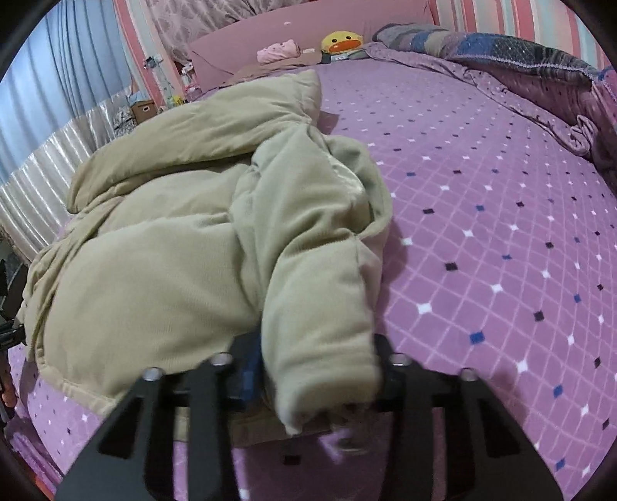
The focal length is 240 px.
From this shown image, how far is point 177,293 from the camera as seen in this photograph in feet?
0.334

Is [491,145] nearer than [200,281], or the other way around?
[200,281]

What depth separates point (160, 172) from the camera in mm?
226

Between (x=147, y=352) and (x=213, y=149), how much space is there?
0.202m

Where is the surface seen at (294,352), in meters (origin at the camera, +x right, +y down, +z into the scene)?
(-0.005, 0.032, 0.072)

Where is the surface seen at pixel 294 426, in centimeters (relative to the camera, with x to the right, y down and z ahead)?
(-0.5, 5.9, 6.6)

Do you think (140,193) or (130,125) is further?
(130,125)

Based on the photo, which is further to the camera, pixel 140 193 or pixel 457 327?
pixel 140 193

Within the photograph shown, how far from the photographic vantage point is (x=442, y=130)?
0.259m

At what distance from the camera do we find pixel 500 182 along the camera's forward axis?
0.172m

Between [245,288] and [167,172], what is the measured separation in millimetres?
207

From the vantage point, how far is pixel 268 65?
1.253 metres

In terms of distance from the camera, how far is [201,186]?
0.605 feet

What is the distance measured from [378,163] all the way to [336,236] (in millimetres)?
166

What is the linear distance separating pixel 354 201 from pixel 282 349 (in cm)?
7.0

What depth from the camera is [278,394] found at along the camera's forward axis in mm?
69

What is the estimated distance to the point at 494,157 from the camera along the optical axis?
0.199m

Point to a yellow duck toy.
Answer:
(341,41)
